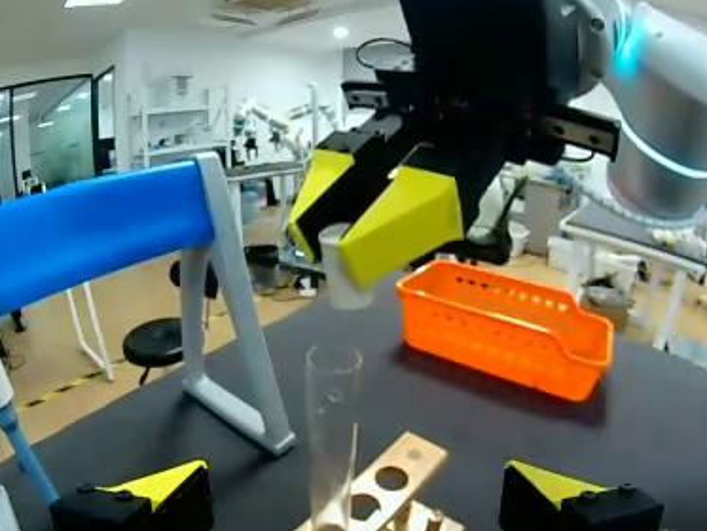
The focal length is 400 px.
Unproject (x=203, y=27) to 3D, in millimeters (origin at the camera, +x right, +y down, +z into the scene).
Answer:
(-1852, -3087, 4216)

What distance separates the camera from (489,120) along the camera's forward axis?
6.28 inches

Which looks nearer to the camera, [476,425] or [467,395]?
[476,425]

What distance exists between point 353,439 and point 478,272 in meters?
0.496

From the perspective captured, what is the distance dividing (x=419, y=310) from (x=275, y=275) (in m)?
2.283

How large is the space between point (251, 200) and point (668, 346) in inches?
167.32

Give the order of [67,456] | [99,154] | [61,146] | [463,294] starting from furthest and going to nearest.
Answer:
1. [99,154]
2. [61,146]
3. [463,294]
4. [67,456]

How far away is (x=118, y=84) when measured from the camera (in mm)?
3881

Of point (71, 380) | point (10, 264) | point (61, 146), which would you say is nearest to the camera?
point (10, 264)

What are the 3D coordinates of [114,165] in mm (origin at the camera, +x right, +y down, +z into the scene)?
(-3370, -1530, 4914)

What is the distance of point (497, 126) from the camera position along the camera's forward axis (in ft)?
0.515

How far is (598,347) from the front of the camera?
0.479 metres

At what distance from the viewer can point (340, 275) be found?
0.436 feet

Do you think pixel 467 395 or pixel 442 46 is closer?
pixel 442 46

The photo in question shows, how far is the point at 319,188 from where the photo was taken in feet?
0.470

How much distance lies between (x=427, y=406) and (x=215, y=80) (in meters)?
5.308

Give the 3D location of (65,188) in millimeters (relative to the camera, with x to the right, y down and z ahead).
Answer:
(-193, -59, 219)

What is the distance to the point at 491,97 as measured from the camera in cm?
16.0

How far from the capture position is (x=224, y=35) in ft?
14.999

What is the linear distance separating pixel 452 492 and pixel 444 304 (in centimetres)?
23.5

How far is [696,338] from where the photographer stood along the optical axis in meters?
2.156

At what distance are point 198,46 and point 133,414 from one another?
5239mm

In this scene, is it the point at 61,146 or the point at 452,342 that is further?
the point at 61,146
